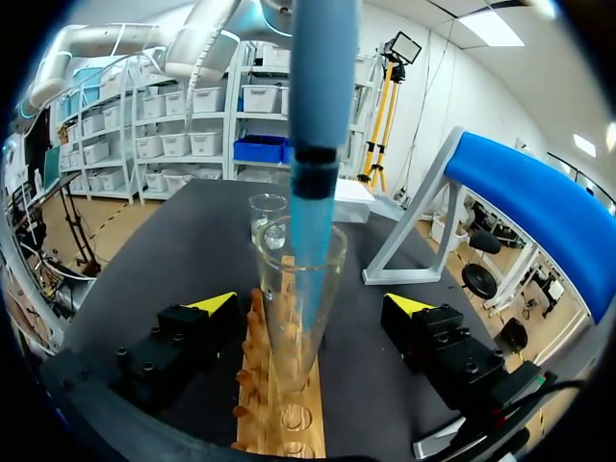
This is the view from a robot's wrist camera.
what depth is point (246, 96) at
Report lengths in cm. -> approximately 132.6 centimetres
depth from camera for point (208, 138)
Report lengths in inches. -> approximately 60.5 inches
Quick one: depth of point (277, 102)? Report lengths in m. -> approximately 1.479 metres
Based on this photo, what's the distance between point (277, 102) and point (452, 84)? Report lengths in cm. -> approximately 231.8 centimetres
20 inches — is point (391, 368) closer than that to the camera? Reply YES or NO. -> YES
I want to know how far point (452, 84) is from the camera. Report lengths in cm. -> approximately 169.9 centimetres
